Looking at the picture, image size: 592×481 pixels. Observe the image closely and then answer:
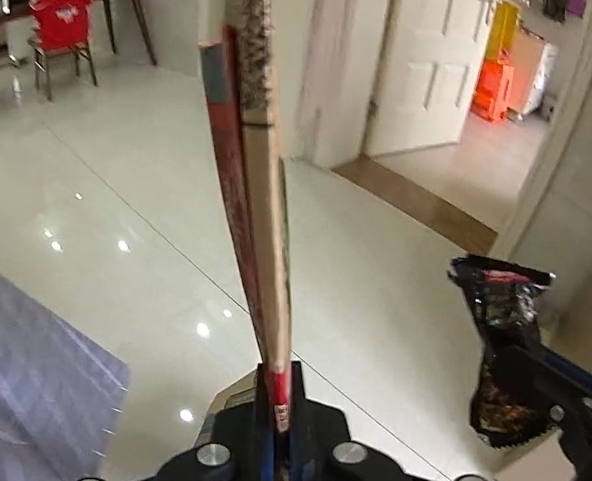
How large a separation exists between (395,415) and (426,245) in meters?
0.71

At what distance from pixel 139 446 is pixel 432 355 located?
0.80m

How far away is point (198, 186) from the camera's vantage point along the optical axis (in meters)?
1.54

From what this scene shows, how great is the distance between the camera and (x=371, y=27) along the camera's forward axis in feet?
4.67

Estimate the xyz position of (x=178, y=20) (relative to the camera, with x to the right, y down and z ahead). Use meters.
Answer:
(-0.820, -1.612, 2.469)

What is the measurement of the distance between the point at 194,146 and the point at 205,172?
266 mm

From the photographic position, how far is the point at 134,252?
1.21 m

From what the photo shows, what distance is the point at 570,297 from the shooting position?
3.810 feet

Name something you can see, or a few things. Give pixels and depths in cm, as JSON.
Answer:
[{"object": "white door", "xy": [439, 18], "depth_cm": 159.5}]

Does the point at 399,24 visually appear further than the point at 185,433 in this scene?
Yes

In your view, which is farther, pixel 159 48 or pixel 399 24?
pixel 159 48

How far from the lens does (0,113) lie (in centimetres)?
210.2

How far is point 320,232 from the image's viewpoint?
139.3 cm

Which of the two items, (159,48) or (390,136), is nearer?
(390,136)

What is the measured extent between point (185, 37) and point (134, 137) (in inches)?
45.13

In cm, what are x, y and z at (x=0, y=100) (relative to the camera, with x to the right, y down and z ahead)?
(-224.3, -114.9, 230.2)

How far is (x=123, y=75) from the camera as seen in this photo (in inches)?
105.83

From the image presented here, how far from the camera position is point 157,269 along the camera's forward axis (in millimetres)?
1162
